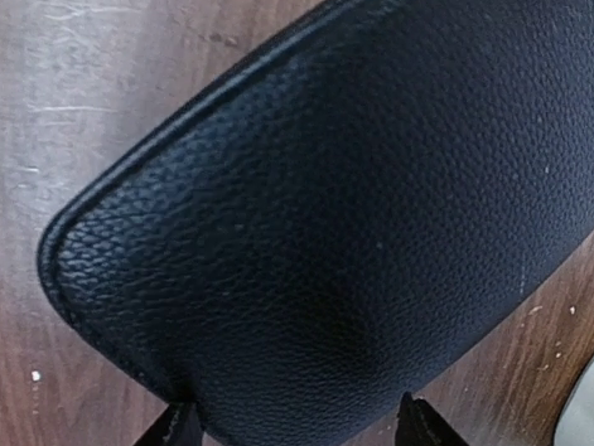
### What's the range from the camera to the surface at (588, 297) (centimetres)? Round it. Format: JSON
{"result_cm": 16}

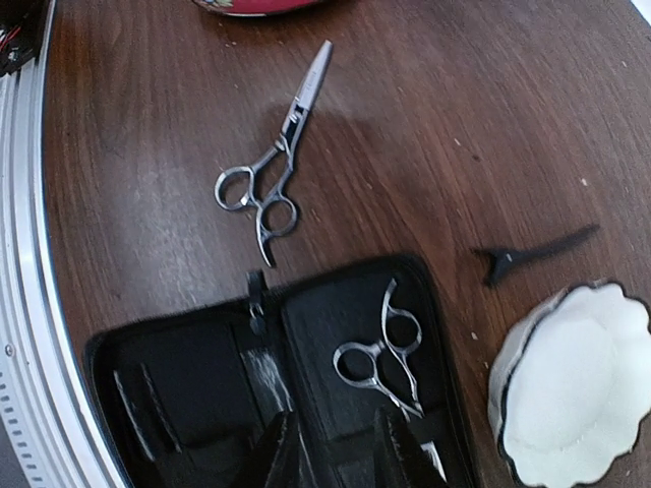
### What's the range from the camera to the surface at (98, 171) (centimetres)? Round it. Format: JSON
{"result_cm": 22}

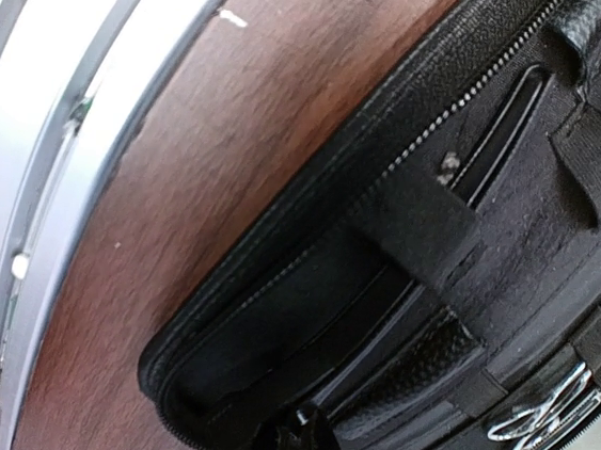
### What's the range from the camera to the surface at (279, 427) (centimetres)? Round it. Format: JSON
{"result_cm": 8}

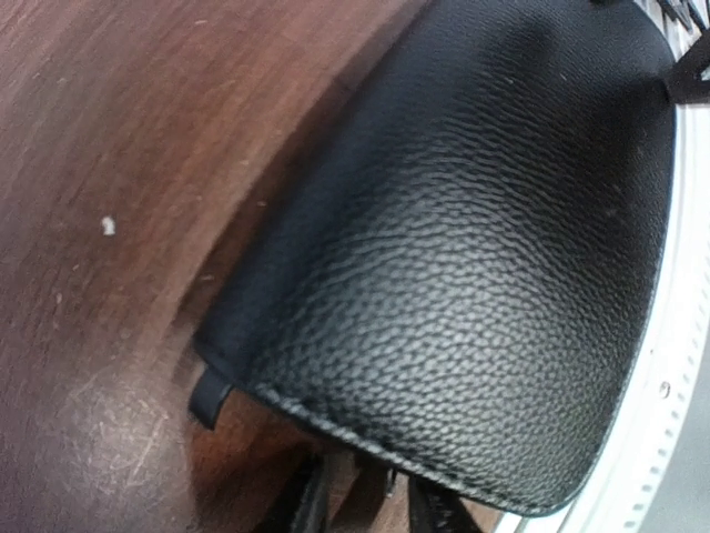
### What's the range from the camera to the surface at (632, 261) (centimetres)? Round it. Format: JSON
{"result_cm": 9}

